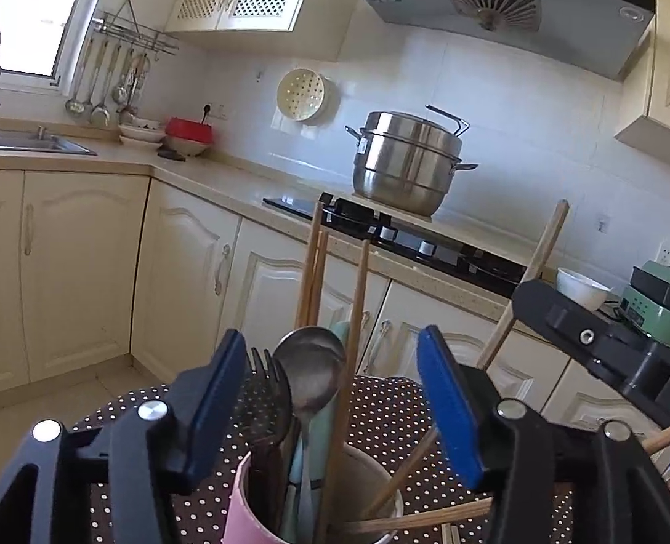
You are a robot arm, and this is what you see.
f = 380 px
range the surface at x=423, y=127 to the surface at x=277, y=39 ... 72.5 centimeters
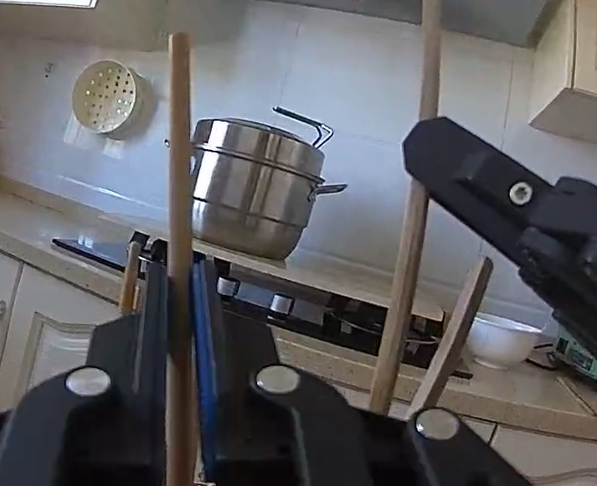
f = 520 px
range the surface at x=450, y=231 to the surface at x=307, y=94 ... 51.6 centimeters
